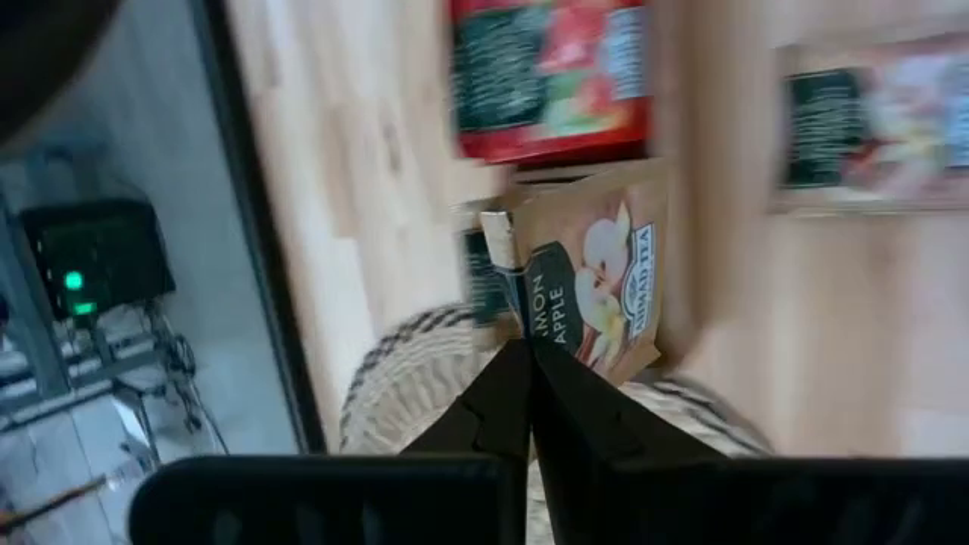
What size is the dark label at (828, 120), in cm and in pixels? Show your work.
True size ≈ 4.2 cm
Endpoints: (827, 185), (830, 71)
Apparent size = √((830 - 827)² + (185 - 71)²) = 114 px
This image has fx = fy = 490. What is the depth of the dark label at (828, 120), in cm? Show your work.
Depth = focal length × true size / apparent size = 490 × 4.2 / 114 = 18.1 cm
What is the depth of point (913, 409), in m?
0.20
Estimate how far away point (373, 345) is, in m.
0.38
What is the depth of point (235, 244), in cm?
200.4
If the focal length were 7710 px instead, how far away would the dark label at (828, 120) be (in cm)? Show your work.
Depth = focal length × true size / apparent size = 7710 × 4.2 / 114 = 284.1 cm
